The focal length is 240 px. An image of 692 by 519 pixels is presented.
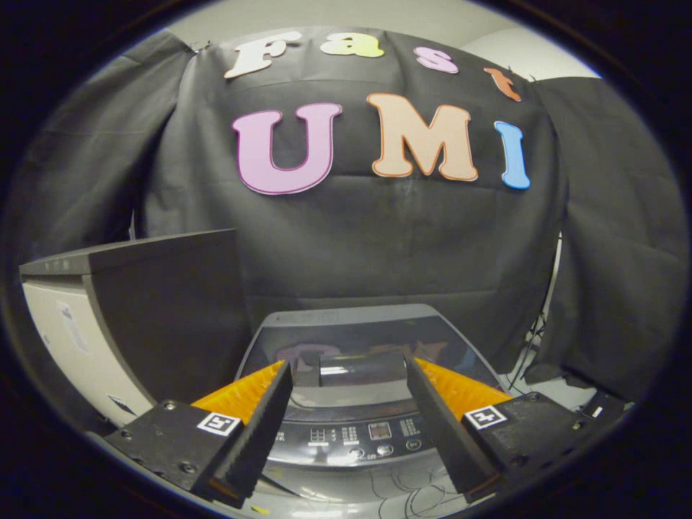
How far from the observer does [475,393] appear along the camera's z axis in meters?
0.083

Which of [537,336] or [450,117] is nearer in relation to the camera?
[450,117]

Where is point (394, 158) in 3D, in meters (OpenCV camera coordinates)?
(0.105, -0.256, 0.471)

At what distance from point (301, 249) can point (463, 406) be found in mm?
442

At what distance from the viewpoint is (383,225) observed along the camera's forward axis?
1.611 feet

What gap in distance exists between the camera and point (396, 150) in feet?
1.535

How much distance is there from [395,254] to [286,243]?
23.3cm

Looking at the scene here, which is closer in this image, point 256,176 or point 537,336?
point 256,176

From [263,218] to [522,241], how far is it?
69.1 cm

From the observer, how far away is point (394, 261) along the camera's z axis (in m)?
0.507

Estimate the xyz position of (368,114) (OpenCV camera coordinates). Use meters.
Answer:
(0.049, -0.385, 0.448)

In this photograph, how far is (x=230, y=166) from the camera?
44.8 centimetres

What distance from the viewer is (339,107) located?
1.433 feet

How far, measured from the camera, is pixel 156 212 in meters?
0.439

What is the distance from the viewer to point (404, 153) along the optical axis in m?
0.471
